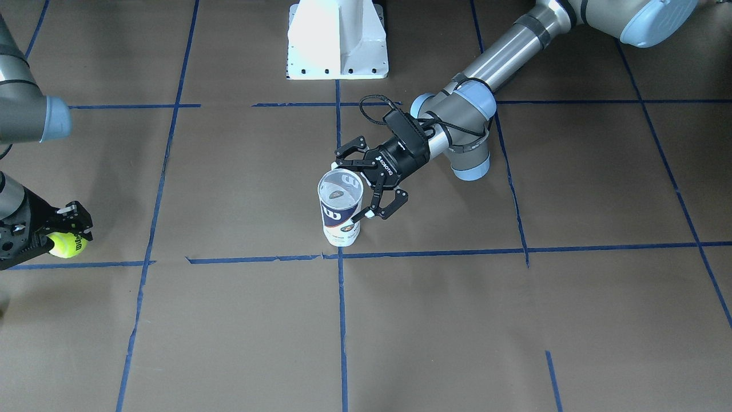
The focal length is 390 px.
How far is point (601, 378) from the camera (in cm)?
75.8
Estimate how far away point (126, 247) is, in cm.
82.3
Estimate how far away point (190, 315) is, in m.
0.77
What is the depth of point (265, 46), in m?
1.07
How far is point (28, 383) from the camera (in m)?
0.71
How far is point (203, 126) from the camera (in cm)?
95.5
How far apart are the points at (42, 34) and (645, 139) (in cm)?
158.4
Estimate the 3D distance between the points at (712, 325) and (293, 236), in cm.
88.6
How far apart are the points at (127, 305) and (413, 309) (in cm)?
56.8
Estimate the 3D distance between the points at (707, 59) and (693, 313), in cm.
76.9
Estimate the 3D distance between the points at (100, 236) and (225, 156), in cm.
30.5
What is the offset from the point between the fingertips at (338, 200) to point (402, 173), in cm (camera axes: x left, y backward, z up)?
-11.1, 1.6, 4.5
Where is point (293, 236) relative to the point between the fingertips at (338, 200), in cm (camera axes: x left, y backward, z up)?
10.9, -16.0, -7.3
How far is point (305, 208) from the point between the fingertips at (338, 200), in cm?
20.8
